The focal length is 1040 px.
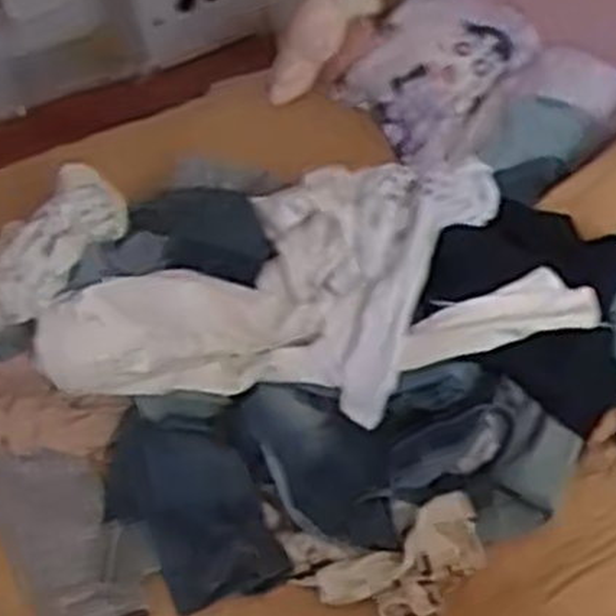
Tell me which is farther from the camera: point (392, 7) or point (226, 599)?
point (392, 7)

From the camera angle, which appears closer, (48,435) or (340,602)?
(340,602)

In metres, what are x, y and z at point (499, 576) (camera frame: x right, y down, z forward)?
(0.254, 0.356, 1.343)

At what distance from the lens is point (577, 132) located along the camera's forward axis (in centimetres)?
197.5

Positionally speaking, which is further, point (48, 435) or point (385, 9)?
point (385, 9)

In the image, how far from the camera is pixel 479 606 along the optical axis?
1306mm

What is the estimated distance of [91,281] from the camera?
5.168 ft

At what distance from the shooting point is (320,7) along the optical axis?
2.338 meters

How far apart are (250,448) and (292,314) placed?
0.665ft

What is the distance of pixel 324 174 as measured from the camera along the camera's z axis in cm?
169.6

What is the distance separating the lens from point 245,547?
4.397 feet

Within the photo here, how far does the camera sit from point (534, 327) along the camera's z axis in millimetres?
1393

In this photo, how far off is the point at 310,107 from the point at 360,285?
0.744m

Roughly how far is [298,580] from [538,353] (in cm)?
44.4

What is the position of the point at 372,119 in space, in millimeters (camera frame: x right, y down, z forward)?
(133, -381, 2138)

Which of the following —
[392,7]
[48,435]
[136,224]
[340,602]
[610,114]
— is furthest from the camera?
[392,7]

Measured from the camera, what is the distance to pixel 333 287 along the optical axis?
1523 mm

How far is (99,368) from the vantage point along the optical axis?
1.508 metres

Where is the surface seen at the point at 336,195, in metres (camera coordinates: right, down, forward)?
(0.046, -0.174, 1.643)

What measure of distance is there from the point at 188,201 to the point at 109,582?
608 millimetres

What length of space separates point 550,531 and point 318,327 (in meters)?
0.433

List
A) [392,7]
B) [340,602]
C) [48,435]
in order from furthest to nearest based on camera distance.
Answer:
1. [392,7]
2. [48,435]
3. [340,602]

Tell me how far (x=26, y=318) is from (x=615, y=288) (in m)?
0.866
